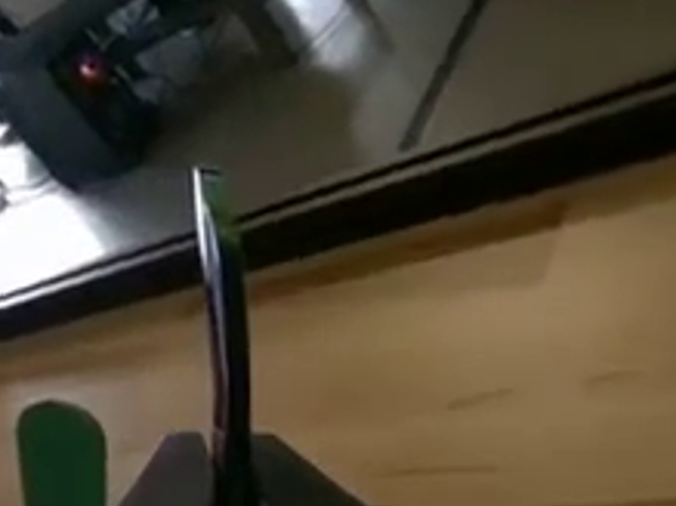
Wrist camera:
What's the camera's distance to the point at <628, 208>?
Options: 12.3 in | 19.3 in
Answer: 12.3 in
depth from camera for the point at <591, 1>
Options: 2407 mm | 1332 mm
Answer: 2407 mm
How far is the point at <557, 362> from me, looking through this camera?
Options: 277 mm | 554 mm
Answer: 277 mm
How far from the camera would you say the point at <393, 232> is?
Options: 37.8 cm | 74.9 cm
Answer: 37.8 cm
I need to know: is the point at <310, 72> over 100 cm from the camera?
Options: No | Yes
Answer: Yes
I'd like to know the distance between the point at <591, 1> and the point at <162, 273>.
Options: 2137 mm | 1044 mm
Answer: 2137 mm
